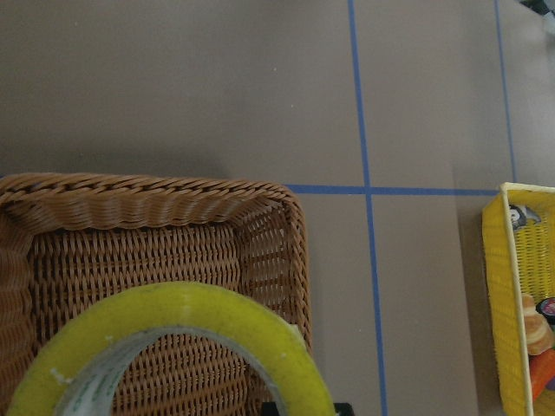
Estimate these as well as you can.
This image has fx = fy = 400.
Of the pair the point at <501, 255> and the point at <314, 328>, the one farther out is the point at <501, 255>.
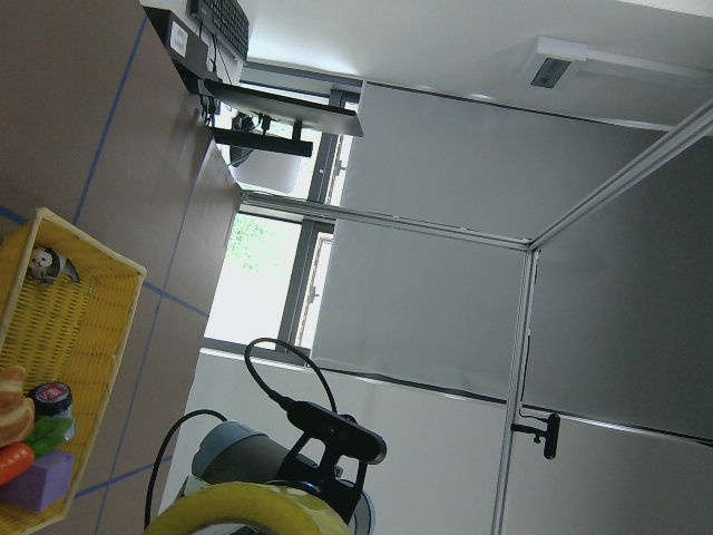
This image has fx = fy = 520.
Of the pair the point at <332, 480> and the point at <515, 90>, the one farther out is the point at <515, 90>.
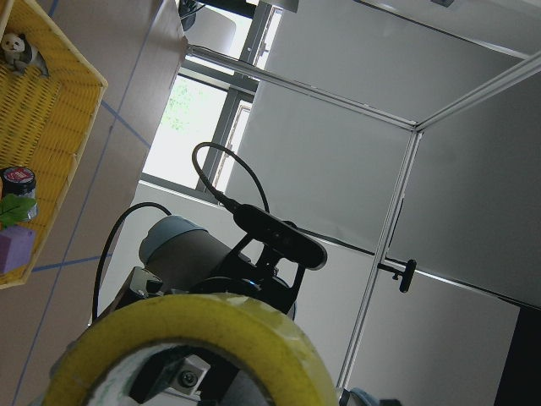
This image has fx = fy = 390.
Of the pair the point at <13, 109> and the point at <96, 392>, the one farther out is the point at <13, 109>.
